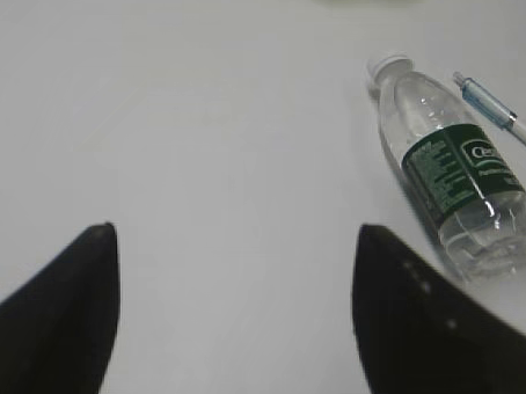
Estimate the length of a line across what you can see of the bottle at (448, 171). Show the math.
True span ~ 16.6 cm
Opposite edges: (377, 66), (513, 269)
Span in the image = sqrt((513 - 377)**2 + (269 - 66)**2) = 244 px
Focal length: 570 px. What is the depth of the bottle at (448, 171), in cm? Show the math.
Distance = focal length * true span / span in the image = 570 * 16.6 / 244 = 38.8 cm
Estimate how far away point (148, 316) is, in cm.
35.6
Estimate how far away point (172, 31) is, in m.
0.533
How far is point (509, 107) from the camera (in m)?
0.454
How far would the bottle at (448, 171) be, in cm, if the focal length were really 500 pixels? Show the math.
Distance = focal length * true span / span in the image = 500 * 16.6 / 244 = 34.0 cm
